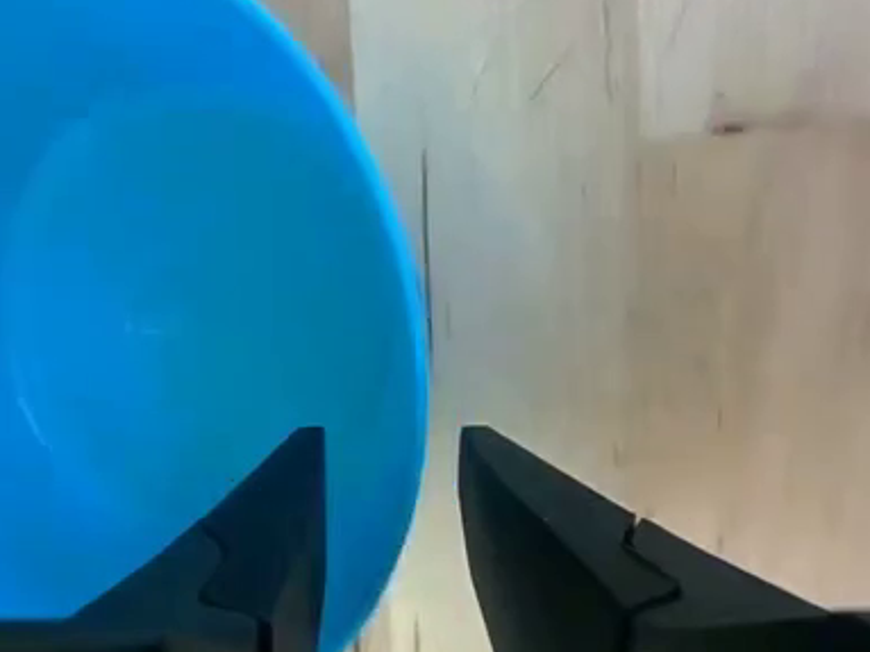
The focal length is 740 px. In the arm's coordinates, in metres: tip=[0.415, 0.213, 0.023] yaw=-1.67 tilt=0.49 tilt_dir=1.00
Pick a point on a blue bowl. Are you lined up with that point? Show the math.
Blue bowl: at (87, 287)
Where the gripper would land: (409, 466)
Error right in the picture ≈ -0.070 m
Error up in the picture ≈ 0.023 m
Picture right, in the arm's axes = (cos(yaw), sin(yaw)) = (cos(-1.67), sin(-1.67)) = (-0.099, -0.995)
Picture up, in the arm's axes = (-sin(yaw), cos(yaw)) = (0.995, -0.099)
Move = error right * picture right + error up * picture up = -0.070 * (-0.099, -0.995) + 0.023 * (0.995, -0.099) = (0.030, 0.067) m
New position = tip + move = (0.415, 0.213) + (0.030, 0.067) = (0.445, 0.280) m
Length of the move = sqrt(0.030^2 + 0.067^2) = 0.073 m
Lined up (within 0.02 m)? 0.073 >= 0.02, so no
